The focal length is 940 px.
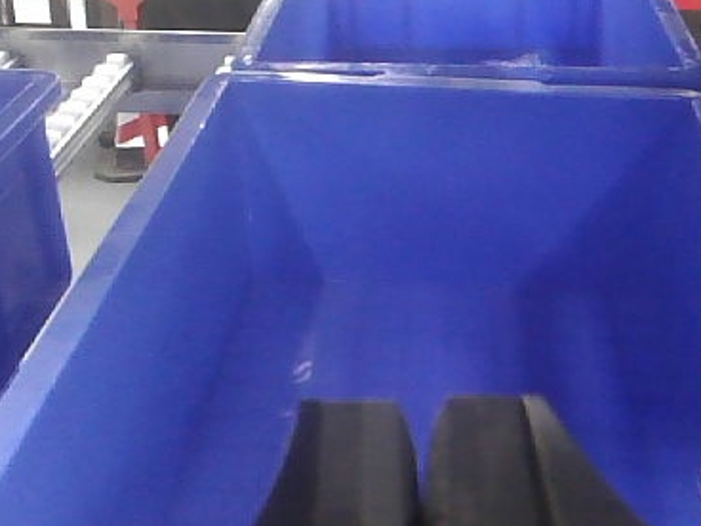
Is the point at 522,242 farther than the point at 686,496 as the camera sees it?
Yes

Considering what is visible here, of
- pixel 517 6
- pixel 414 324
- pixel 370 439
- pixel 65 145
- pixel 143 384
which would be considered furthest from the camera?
pixel 517 6

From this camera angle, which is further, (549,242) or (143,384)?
(549,242)

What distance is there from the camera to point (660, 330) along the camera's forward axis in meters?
0.653

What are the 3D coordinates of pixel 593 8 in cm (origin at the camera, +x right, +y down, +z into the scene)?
(27.4, -28.8, 103.5)

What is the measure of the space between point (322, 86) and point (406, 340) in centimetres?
19.0

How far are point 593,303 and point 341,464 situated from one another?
62.7cm

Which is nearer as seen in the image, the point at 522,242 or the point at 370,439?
the point at 370,439

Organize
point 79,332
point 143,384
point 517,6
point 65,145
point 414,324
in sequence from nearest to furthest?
point 79,332 → point 143,384 → point 414,324 → point 65,145 → point 517,6

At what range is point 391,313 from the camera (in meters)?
0.707

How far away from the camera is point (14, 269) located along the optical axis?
25.47 inches

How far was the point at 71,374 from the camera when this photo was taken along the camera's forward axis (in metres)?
0.416

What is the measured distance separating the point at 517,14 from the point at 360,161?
18.35 inches

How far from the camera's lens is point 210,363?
621 millimetres

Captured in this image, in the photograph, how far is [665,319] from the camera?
640mm

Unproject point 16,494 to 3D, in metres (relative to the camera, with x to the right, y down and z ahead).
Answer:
(-0.124, 0.086, 0.370)

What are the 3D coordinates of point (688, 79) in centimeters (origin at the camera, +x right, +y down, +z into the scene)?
(24.0, -13.1, 65.1)

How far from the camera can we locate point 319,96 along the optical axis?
0.665 metres

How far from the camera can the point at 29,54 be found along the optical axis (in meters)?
1.155

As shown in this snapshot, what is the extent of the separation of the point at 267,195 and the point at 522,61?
1.615ft

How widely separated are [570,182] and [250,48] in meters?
0.262

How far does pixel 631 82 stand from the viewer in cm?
65.7

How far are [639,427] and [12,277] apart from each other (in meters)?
0.418
